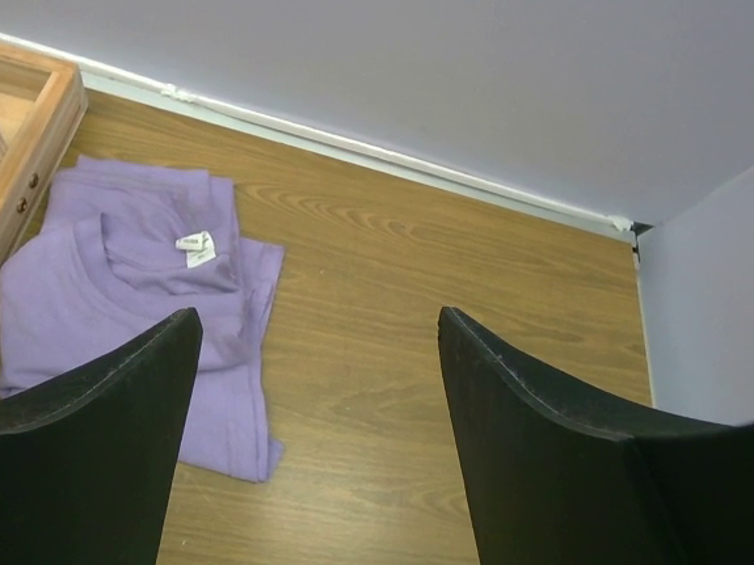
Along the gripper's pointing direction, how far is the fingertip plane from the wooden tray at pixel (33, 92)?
The axial distance from the jaws to the wooden tray at pixel (33, 92) is 0.317 m.

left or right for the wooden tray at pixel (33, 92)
To grasp the wooden tray at pixel (33, 92), the jaws have to slide left.

